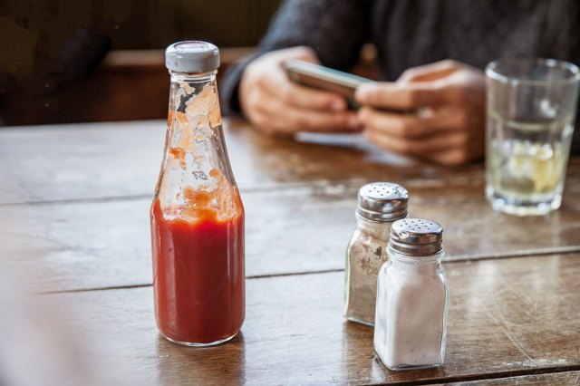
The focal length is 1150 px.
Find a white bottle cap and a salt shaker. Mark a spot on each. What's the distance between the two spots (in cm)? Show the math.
White bottle cap: pixel (192, 57), depth ≈ 71.8 cm
Salt shaker: pixel (412, 298), depth ≈ 75.1 cm
Difference across the image ≈ 20.9 cm
Depth difference = 75.1 - 71.8 = 3.3 cm
Total distance = √(difference across the image² + depth difference²) = √(20.9² + 3.3²) = 21.2 cm
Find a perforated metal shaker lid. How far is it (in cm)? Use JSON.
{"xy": [382, 202], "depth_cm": 78.8}
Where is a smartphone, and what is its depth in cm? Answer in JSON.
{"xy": [324, 79], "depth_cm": 127.9}
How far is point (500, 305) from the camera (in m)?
0.867
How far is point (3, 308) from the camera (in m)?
0.436
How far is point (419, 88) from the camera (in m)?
1.211
